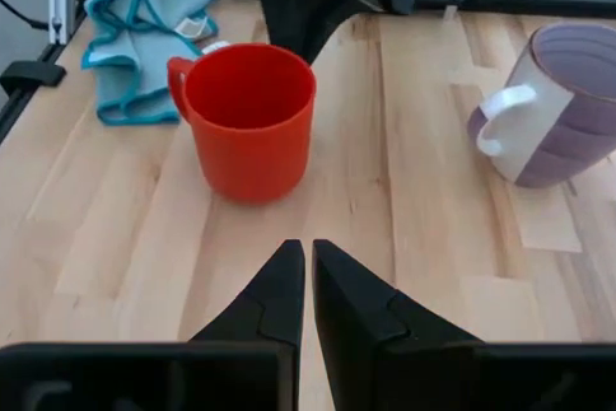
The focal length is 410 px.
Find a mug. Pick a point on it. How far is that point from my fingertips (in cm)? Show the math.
Where the fingertips would meet: at (313, 255), depth ~ 10.9 cm
Mug: at (595, 79), depth ~ 28.1 cm
Ahead = object depth - fingertip depth = 28.1 - 10.9 = 17.2 cm
Right of the fingertips ~ 21.1 cm
Down from the fingertips ~ -9.1 cm
Distance = sqrt(ahead**2 + right**2 + down**2) = sqrt(17.2**2 + 21.1**2 + (-9.1)**2) = 28.7 cm
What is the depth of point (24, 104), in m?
0.39
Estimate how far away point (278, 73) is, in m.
0.29
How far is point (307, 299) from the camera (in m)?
0.27
